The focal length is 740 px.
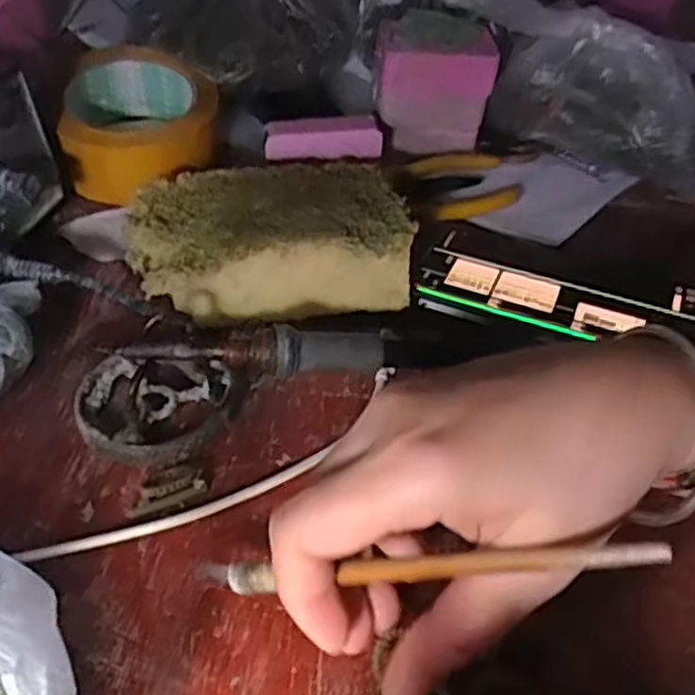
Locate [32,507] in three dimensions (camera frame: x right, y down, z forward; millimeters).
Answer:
(-127, 64, 296)

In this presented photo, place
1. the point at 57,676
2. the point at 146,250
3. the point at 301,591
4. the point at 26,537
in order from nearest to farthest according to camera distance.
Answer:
the point at 57,676 < the point at 301,591 < the point at 26,537 < the point at 146,250

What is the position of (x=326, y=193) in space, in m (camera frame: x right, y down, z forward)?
(-0.011, -0.081, 0.389)

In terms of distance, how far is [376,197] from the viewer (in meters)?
0.395

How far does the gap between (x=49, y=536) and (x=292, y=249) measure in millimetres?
163

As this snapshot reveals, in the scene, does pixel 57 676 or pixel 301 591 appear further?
pixel 301 591

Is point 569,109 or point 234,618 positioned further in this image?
point 569,109

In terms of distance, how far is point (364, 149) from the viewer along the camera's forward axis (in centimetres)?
45.3

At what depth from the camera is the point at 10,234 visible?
1.307 ft

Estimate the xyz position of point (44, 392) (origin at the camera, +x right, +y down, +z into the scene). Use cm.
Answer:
(-14.0, 2.1, 34.2)

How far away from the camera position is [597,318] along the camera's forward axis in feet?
1.247

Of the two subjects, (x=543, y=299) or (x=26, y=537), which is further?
(x=543, y=299)

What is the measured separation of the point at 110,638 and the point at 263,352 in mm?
124

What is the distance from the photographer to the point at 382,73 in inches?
18.03

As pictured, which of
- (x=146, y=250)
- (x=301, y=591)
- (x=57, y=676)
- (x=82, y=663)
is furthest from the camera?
(x=146, y=250)

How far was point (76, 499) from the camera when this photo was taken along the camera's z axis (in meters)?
0.300

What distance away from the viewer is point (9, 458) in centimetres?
31.5

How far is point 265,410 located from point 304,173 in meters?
0.137

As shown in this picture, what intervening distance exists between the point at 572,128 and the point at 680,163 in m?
0.077

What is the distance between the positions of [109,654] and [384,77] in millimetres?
358

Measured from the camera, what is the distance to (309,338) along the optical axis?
0.321 m

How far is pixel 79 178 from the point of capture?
0.444m

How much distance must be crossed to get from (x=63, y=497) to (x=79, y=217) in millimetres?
204
